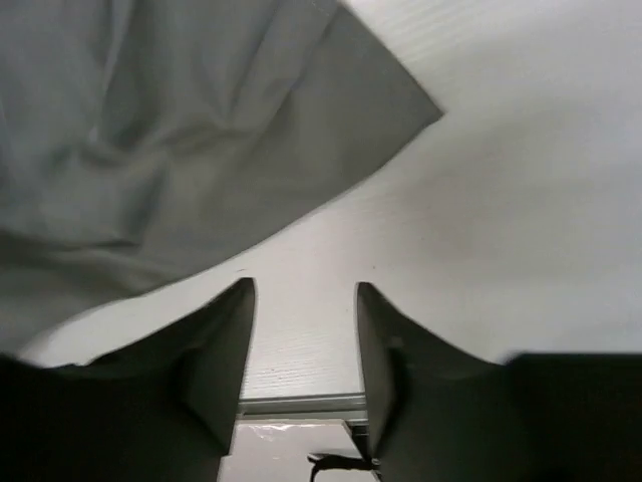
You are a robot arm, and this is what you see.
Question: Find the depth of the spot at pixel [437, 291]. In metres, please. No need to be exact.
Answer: 0.28m or so.

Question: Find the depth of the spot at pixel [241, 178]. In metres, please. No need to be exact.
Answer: 0.26m or so.

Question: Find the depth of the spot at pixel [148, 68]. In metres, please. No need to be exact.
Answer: 0.22m or so.

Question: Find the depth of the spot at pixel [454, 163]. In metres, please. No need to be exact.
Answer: 0.22m or so.

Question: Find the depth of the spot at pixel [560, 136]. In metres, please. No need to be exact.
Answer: 0.20m or so.

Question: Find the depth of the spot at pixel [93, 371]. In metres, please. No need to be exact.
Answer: 0.06m or so.

